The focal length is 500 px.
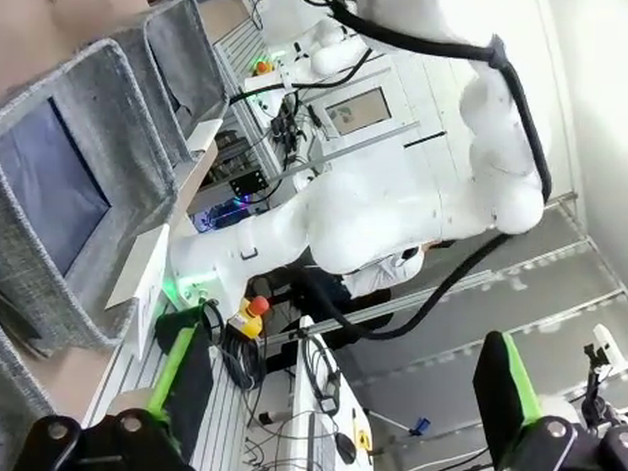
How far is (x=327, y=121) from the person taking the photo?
119.73 inches

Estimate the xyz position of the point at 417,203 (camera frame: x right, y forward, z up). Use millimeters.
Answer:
(174, 819, 53)

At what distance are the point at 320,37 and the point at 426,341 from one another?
7.912 feet

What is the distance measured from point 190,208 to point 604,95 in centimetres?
274.0

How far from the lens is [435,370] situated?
347.8 centimetres

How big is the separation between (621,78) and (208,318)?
2891 mm

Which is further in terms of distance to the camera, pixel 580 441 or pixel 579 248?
pixel 579 248

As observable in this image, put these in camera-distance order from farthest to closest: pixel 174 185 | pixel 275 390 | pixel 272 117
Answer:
1. pixel 272 117
2. pixel 275 390
3. pixel 174 185

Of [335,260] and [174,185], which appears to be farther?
[335,260]

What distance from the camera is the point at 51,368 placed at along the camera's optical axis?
44.2 cm

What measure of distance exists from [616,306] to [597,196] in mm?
904

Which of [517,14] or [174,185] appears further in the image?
[517,14]

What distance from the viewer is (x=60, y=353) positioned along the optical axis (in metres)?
0.463

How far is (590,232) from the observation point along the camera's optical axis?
3995 mm

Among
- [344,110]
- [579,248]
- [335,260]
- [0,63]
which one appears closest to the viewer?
[0,63]

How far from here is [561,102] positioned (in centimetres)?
357.9

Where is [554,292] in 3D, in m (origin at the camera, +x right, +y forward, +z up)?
(1.943, 3.673, -0.467)

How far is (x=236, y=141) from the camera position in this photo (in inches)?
88.36

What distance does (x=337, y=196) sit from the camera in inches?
34.28

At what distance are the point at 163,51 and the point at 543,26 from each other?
3.395 meters

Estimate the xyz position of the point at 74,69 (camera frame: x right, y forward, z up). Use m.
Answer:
(-0.276, 0.504, 0.190)

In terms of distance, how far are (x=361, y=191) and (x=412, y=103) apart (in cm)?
278.2

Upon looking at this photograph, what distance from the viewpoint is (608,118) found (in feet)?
9.679
